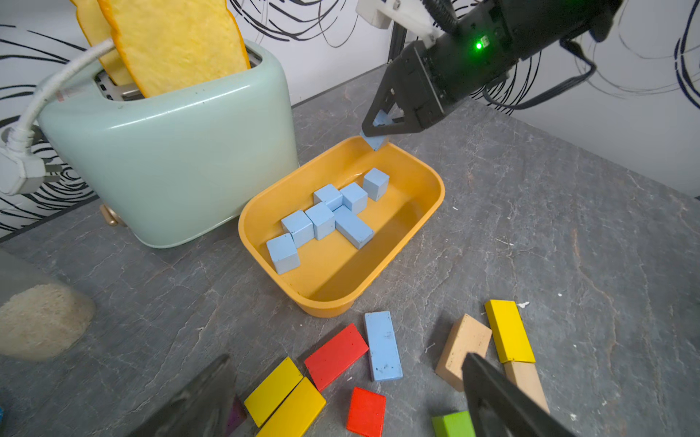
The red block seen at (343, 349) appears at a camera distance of 0.245 m.
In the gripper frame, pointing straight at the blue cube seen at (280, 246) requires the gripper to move down.
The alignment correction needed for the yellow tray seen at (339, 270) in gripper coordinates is 0.011 m to the left and 0.104 m down.
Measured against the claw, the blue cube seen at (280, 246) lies left.
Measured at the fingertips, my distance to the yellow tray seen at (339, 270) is 0.213 m.
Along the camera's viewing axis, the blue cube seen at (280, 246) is 0.288 m out.
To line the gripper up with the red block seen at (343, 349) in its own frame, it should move 0.004 m to the left and 0.131 m down.
